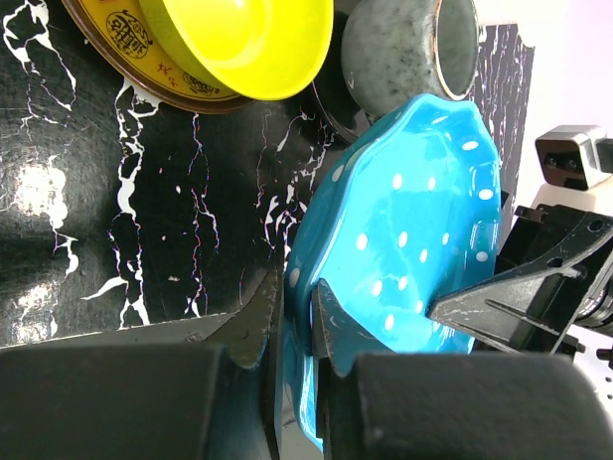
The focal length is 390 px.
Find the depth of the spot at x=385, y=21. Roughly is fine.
26 cm or so.
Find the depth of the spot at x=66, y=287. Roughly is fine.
19 cm or so.
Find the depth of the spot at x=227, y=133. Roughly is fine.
25 cm or so.
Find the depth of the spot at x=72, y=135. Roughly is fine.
19 cm or so.
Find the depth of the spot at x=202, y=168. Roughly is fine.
24 cm or so.
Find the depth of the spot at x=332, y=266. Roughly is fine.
17 cm or so.
